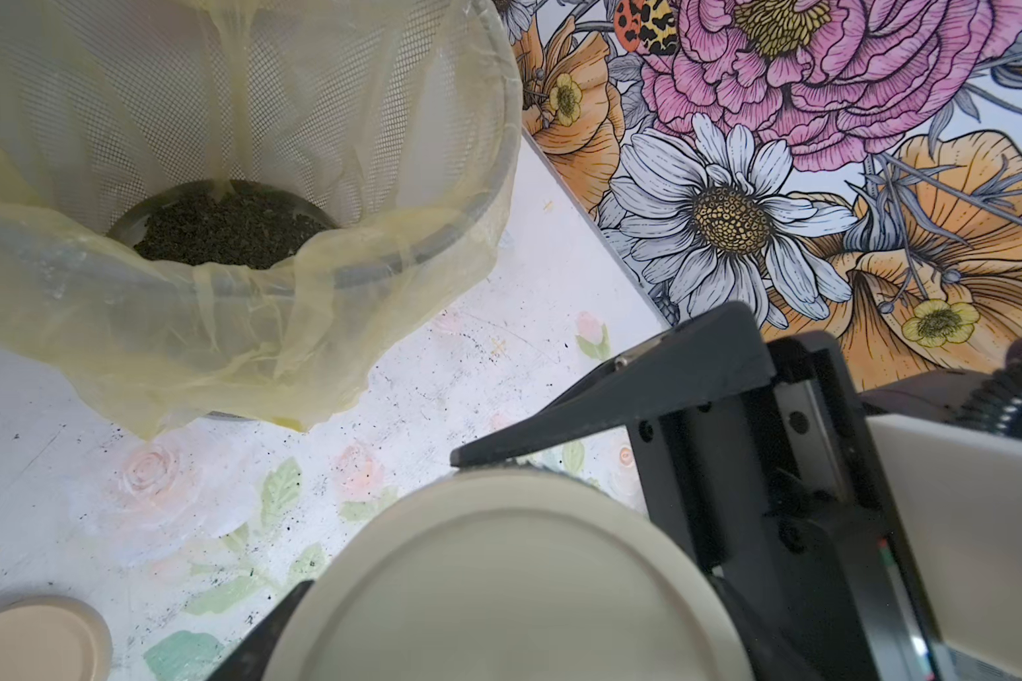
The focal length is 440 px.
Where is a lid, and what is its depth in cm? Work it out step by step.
Position in the image: (512, 627)
Edges: (292, 616), (728, 616)
Size in pixels = 728 − 292 = 436 px
Actual size ≈ 7.1 cm
Distance = focal length × actual size / size in pixels = 440 × 7.1 / 436 = 7.2 cm
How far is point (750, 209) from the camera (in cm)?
57.8
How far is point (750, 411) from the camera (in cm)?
12.2
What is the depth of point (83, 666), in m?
0.28
